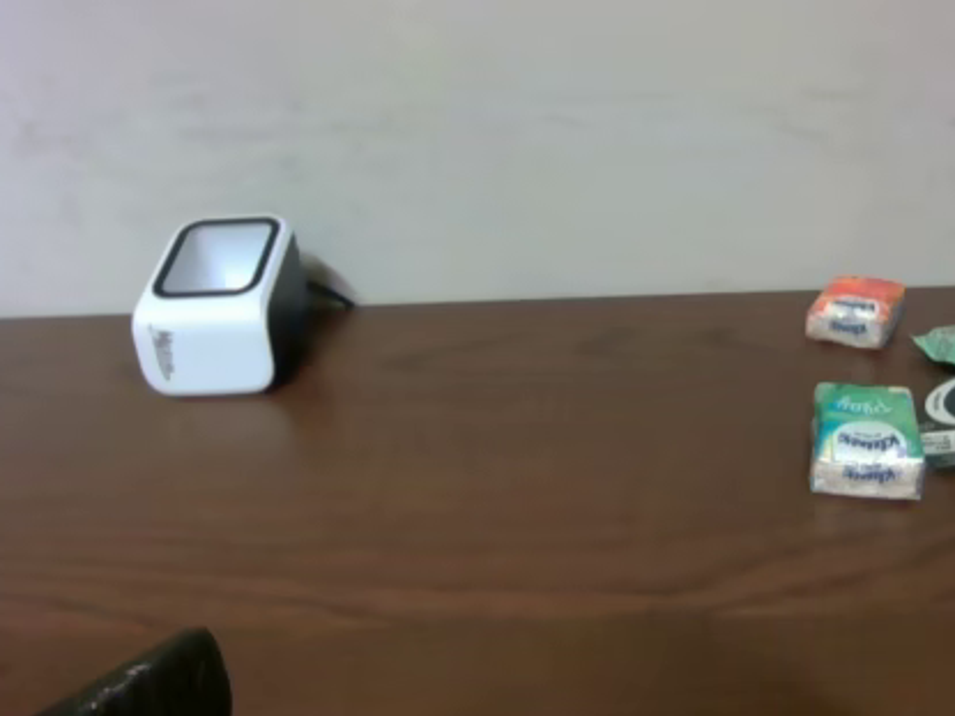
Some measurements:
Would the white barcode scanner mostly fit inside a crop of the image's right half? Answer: no
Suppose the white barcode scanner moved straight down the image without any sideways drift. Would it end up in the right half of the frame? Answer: no
